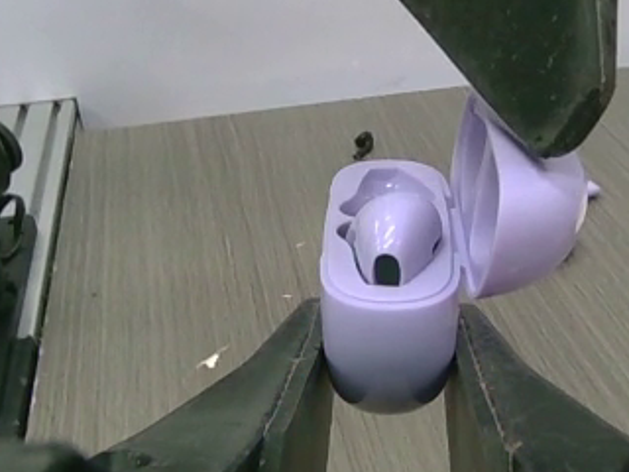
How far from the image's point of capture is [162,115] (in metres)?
0.78

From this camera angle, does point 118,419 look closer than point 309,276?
Yes

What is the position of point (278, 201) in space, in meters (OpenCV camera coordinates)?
(-0.026, -0.026, 0.598)

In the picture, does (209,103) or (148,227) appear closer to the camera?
(148,227)

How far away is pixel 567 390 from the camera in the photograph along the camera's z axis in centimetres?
41.9

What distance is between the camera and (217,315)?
49.3 cm

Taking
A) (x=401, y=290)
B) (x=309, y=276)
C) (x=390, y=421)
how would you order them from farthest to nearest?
(x=309, y=276), (x=390, y=421), (x=401, y=290)

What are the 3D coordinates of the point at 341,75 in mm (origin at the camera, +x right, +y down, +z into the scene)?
(28, -161, 776)

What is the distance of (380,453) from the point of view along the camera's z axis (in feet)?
1.30

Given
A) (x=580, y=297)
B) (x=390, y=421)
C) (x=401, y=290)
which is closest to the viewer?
(x=401, y=290)

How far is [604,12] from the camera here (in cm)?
9.8

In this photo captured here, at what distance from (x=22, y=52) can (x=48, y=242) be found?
9.73 inches

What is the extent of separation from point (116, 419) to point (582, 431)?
382 mm

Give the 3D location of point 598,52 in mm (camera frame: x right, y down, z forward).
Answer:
(37, -24, 97)

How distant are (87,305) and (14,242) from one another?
0.282 ft

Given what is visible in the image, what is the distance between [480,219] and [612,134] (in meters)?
0.60

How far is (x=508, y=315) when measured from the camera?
1.547 ft

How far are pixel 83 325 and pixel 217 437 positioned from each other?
434 millimetres

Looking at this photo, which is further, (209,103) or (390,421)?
(209,103)

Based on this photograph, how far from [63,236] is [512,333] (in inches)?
12.86

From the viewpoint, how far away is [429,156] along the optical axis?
637mm

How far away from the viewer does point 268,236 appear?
0.56 meters

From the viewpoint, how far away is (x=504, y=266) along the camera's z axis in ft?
0.34
